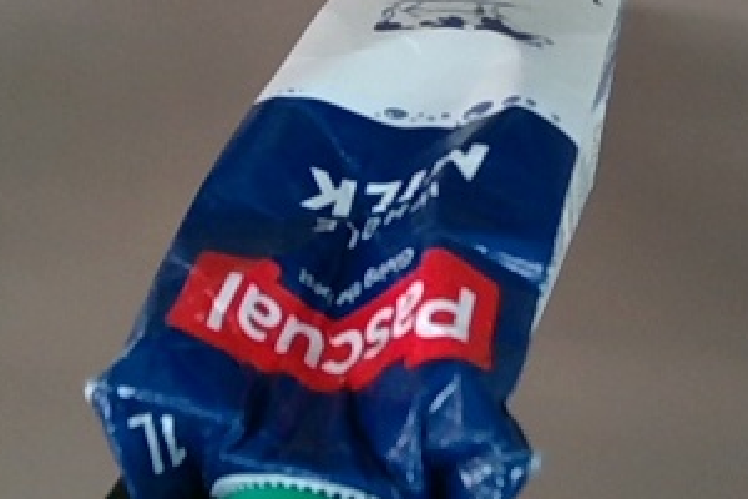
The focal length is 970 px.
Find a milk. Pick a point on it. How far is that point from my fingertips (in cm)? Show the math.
Where the fingertips would meet: at (324, 475), depth ≈ 16.4 cm
Milk: at (382, 273), depth ≈ 13.1 cm
Forward = object depth - fingertip depth = 13.1 - 16.4 = -3.3 cm
Right of the fingertips ≈ 1.0 cm
Down from the fingertips ≈ -3.9 cm
Total distance = √(forward² + right² + down²) = √((-3.3)² + 1.0² + (-3.9)²) = 5.2 cm
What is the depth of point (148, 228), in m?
0.473
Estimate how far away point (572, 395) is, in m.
0.483
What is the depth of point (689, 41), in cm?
43.2
